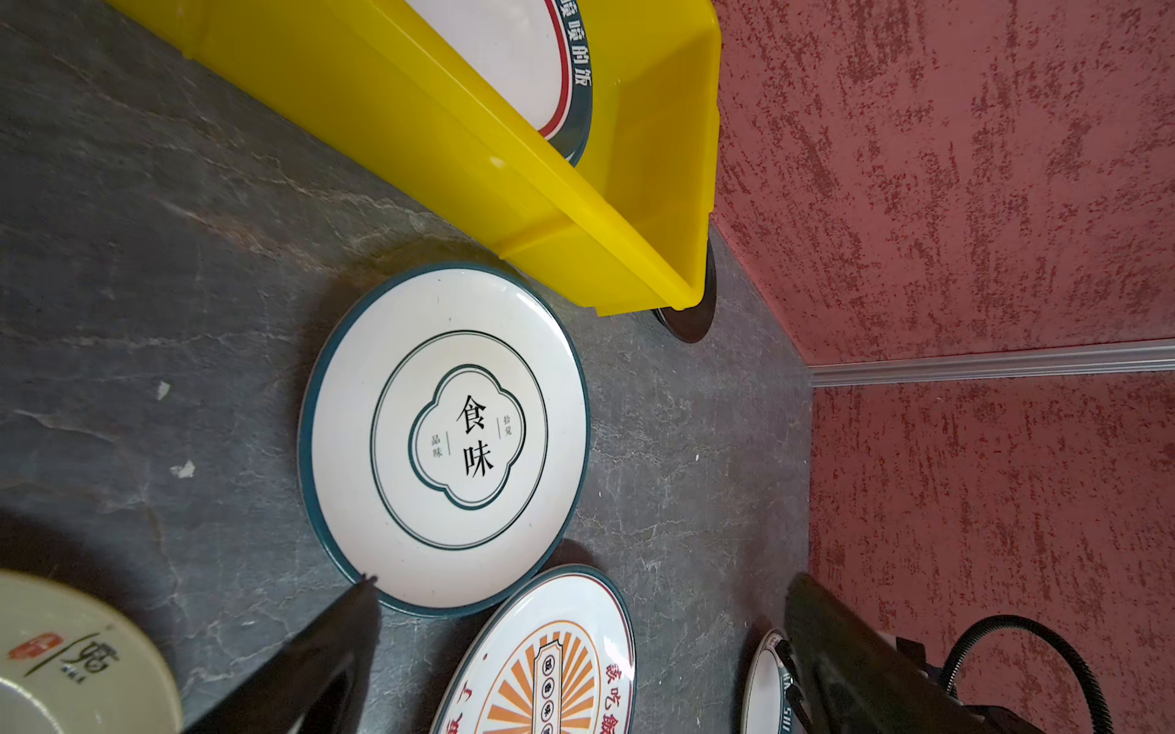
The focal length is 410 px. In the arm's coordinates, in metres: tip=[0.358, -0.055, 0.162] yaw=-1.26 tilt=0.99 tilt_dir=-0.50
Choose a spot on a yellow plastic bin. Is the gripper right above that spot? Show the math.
Yellow plastic bin: pixel (601, 225)
Spot straight below the gripper: (348, 519)
Gap right in the picture ~ 0.076 m
Gap up in the picture ~ 0.130 m
Picture right, in the arm's axes = (cos(yaw), sin(yaw)) = (cos(-1.26), sin(-1.26)) = (0.306, -0.952)
Picture up, in the arm's axes = (-sin(yaw), cos(yaw)) = (0.952, 0.306)
Move = gap right * picture right + gap up * picture up = 0.076 * (0.306, -0.952) + 0.130 * (0.952, 0.306) = (0.147, -0.033) m
Target = tip + move = (0.358, -0.055) + (0.147, -0.033) = (0.505, -0.088) m
Length of the move = sqrt(0.147**2 + (-0.033)**2) = 0.151 m
Lined up (within 0.02 m)? 0.151 >= 0.02, so no
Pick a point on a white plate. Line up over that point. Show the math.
White plate: pixel (442, 432)
Spot straight below the gripper: (348, 519)
Gap right in the picture ~ 0.049 m
Gap up in the picture ~ 0.036 m
Picture right, in the arm's axes = (cos(yaw), sin(yaw)) = (cos(-1.26), sin(-1.26)) = (0.306, -0.952)
Picture up, in the arm's axes = (-sin(yaw), cos(yaw)) = (0.952, 0.306)
Move = gap right * picture right + gap up * picture up = 0.049 * (0.306, -0.952) + 0.036 * (0.952, 0.306) = (0.049, -0.036) m
Target = tip + move = (0.358, -0.055) + (0.049, -0.036) = (0.407, -0.091) m
Length of the move = sqrt(0.049**2 + (-0.036)**2) = 0.061 m
Lined up to begin with (within 0.02 m)? 0.061 >= 0.02, so no
